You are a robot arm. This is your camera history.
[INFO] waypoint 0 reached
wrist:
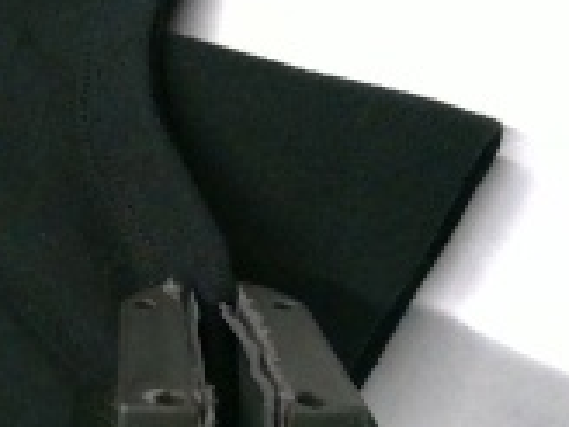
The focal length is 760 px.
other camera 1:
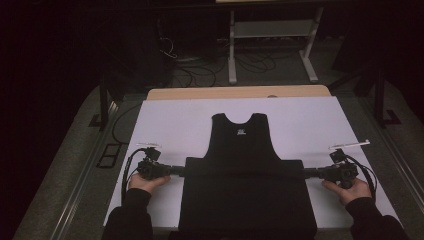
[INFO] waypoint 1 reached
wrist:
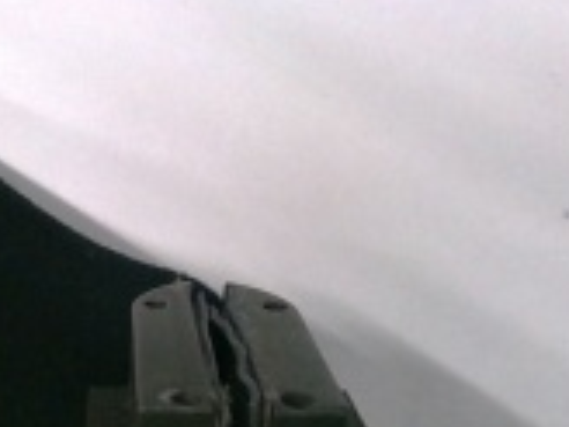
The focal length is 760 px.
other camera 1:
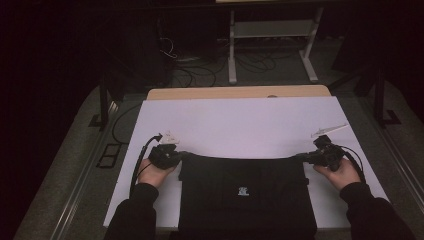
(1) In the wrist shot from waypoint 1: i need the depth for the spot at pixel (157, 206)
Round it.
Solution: That's 6 inches.
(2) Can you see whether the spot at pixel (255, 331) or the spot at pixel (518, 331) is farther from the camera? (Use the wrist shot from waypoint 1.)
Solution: The spot at pixel (518, 331) is further away.
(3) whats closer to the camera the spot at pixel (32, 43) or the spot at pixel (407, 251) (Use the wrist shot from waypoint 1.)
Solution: The spot at pixel (407, 251).
